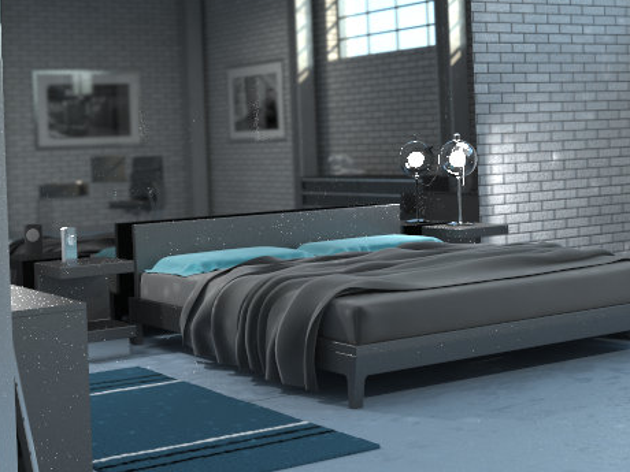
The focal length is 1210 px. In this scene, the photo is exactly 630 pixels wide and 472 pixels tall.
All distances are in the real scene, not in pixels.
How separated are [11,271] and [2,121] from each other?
4.64m

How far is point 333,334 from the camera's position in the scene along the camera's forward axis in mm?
5155

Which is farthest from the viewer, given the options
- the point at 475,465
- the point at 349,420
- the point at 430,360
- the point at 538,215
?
the point at 538,215

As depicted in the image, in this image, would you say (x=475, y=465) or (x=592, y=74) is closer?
(x=475, y=465)

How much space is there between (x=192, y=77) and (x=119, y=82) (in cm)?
46

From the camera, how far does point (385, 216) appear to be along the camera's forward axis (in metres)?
7.72

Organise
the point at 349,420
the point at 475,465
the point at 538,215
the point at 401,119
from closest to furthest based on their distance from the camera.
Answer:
the point at 475,465 → the point at 349,420 → the point at 401,119 → the point at 538,215

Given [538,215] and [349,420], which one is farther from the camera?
[538,215]

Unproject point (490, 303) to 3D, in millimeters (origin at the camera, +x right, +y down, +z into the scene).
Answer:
(776, 293, 5381)

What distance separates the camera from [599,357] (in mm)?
5859

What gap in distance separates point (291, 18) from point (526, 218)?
8.03 ft

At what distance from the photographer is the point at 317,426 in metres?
4.69

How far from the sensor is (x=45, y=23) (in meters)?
6.62

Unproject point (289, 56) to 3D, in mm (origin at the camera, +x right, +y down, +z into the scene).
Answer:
(-157, -1110, 7455)

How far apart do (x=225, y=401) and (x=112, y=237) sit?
197cm

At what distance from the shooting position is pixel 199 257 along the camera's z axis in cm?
657

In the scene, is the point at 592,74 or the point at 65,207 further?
the point at 592,74

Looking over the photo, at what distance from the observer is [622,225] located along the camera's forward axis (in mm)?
9268

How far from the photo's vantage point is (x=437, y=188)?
26.6 feet

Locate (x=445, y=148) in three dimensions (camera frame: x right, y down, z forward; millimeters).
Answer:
(848, -569, 7840)

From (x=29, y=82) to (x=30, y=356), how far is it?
11.8ft

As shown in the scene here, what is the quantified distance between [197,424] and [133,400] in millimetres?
605

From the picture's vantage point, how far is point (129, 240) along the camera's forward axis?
695cm
